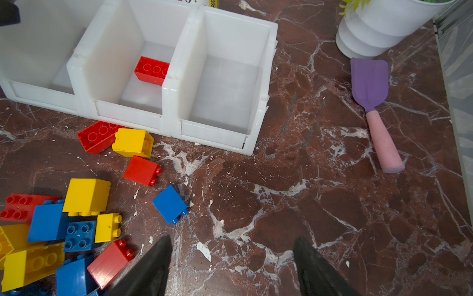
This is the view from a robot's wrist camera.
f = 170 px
If you cropped rows off the bottom of the photo one at a time, which of the blue lego near (170, 205) or the blue brick near (76, 283) would disappear first? Answer: The blue brick.
In this photo, which way should my eyes move to go from the blue lego near (170, 205) to the blue brick near (76, 283), left or right? Answer: Left.
Which direction would be a mistaken instruction for sliding from the blue lego near (170, 205) over to the blue brick near (76, 283) in this image, right or left? Answer: Right.
If the screen darkens row by row starting at the bottom, which of the blue brick near (76, 283) or the blue lego near (170, 205) goes dark first? Answer: The blue brick.
